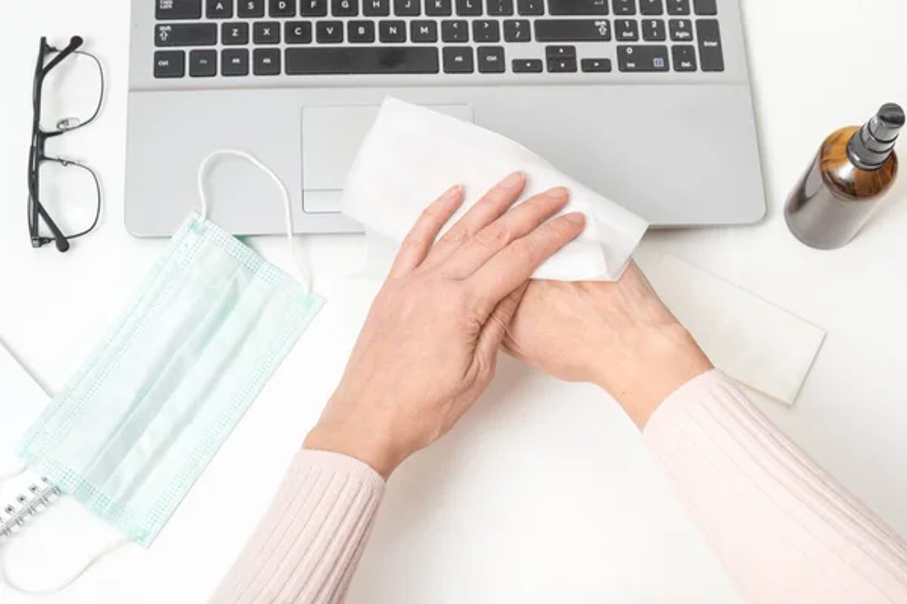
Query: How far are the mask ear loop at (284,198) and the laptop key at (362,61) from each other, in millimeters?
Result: 98
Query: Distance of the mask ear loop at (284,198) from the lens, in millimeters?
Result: 813
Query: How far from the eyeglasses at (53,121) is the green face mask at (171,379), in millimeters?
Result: 182
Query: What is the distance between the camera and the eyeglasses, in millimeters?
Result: 839
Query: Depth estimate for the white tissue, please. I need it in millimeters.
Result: 771
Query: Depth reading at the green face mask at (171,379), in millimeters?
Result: 799
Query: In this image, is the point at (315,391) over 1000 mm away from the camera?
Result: No
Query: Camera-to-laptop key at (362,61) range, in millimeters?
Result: 829
